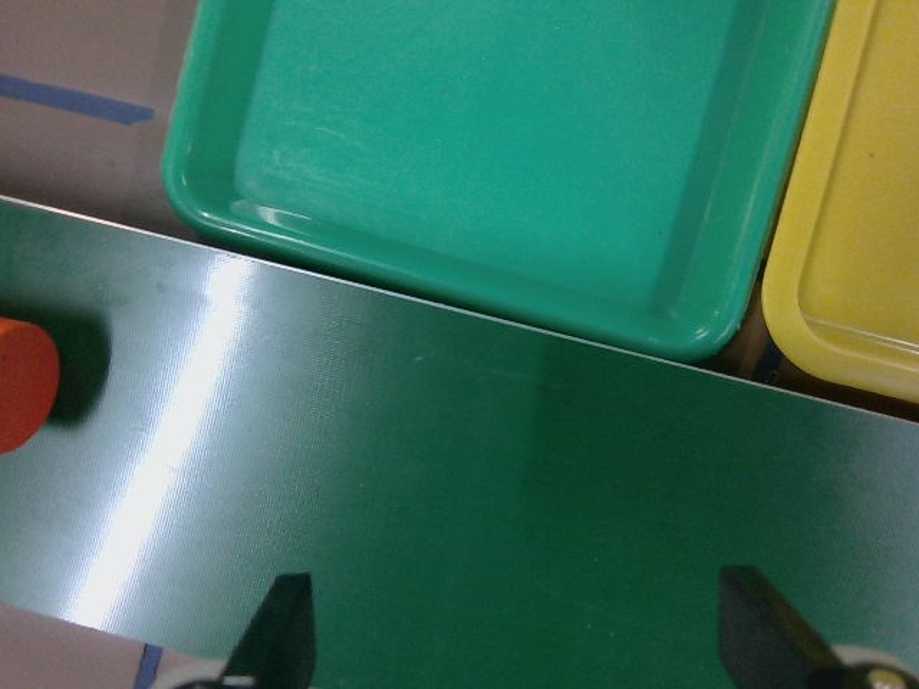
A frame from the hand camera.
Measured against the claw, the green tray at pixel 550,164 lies right.
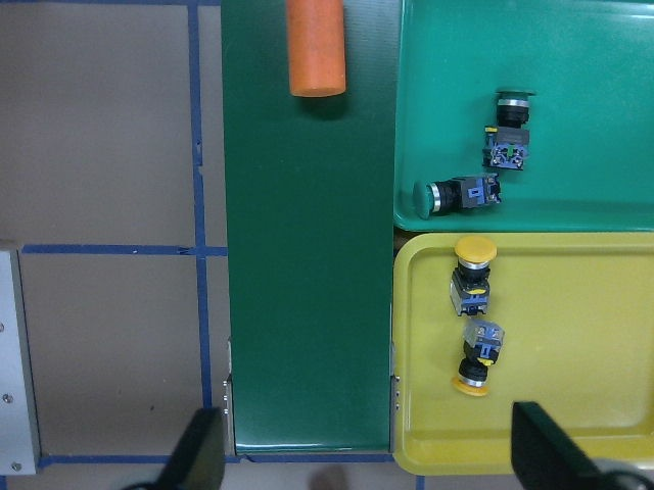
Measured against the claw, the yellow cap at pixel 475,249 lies right.
